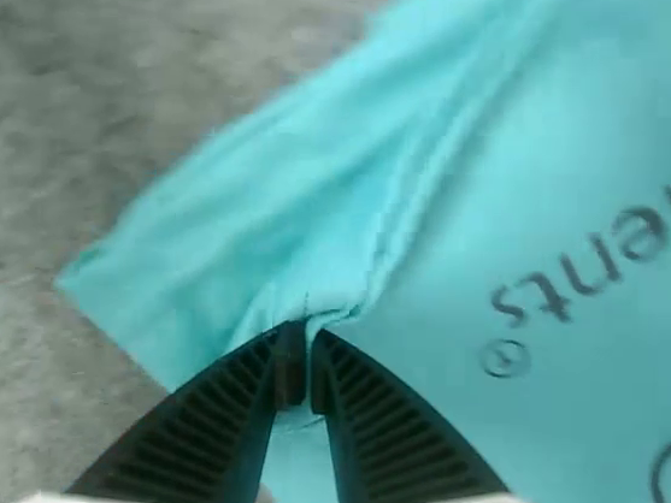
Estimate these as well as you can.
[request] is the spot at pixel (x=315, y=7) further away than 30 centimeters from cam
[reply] No.
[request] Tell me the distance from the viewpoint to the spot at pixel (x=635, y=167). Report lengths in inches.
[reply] ~5.5 inches.
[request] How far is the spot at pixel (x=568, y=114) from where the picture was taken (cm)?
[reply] ~13.6 centimeters.
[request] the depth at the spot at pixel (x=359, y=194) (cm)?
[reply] ~13.9 centimeters.
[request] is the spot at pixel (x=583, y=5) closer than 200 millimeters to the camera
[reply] Yes.
